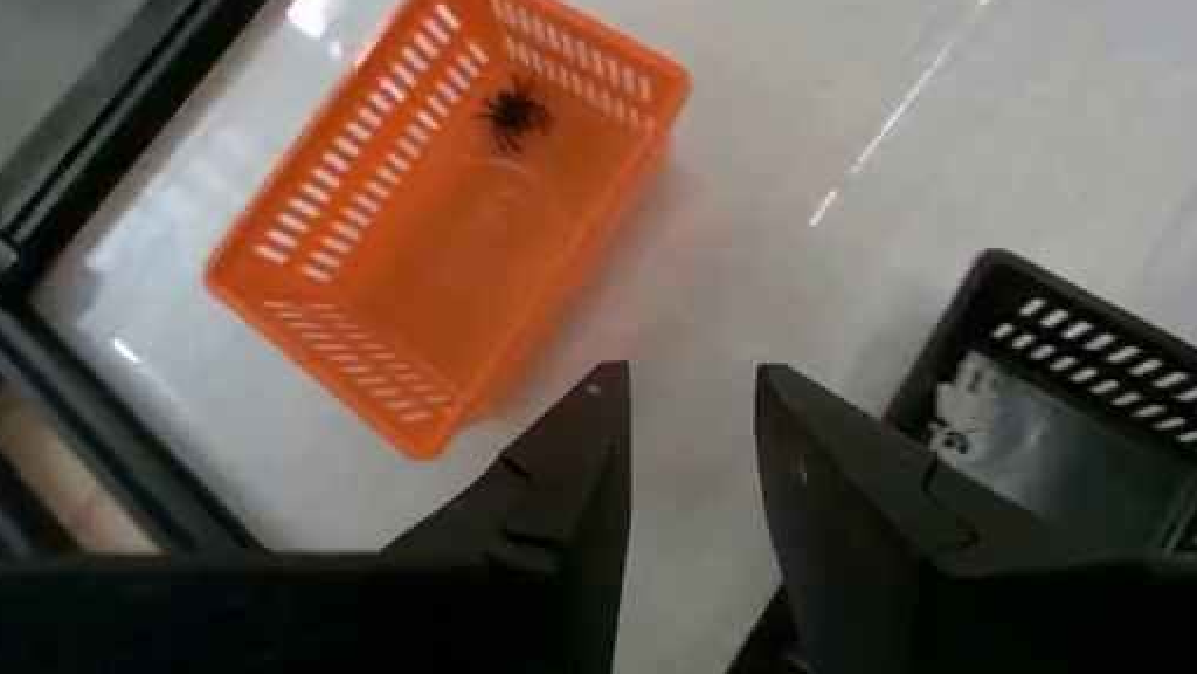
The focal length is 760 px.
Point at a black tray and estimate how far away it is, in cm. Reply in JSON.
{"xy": [1111, 424], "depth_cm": 24.7}
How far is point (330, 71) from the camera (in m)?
0.349
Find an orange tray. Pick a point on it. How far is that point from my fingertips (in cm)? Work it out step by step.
Where the fingertips would meet: at (696, 397), depth ≈ 11.0 cm
Orange tray: at (445, 197), depth ≈ 31.5 cm
Forward = object depth - fingertip depth = 31.5 - 11.0 = 20.5 cm
Right of the fingertips ≈ -8.5 cm
Down from the fingertips ≈ -4.7 cm
Distance = √(forward² + right² + down²) = √(20.5² + (-8.5)² + (-4.7)²) = 22.7 cm
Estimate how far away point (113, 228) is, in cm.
35.1
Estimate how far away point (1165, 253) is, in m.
0.261
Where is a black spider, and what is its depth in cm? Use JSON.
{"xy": [515, 115], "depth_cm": 31.4}
